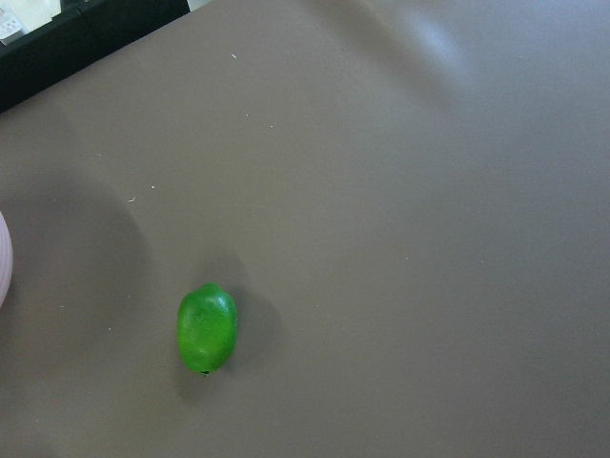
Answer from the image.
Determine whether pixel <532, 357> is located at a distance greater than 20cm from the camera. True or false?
True
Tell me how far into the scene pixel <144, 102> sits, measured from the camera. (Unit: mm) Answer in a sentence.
The distance between the lens and pixel <144, 102> is 449mm.
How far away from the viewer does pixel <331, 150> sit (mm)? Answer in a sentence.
The camera is separated from pixel <331, 150> by 438mm.
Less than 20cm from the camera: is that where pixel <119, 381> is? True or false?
False
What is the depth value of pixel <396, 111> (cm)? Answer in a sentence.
Seen from the camera, pixel <396, 111> lies at a depth of 45cm.
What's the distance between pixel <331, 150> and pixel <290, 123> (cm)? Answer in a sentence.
The estimated distance from pixel <290, 123> to pixel <331, 150> is 5cm.
